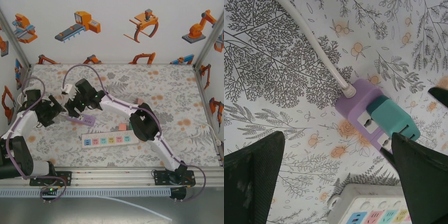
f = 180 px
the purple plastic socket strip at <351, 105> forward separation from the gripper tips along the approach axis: 4.9 cm
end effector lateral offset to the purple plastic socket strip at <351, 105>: 1.5 cm right
